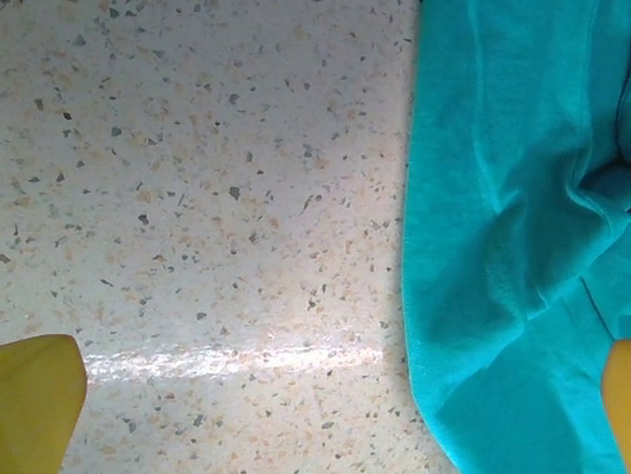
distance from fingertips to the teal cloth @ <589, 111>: 6.8 inches.
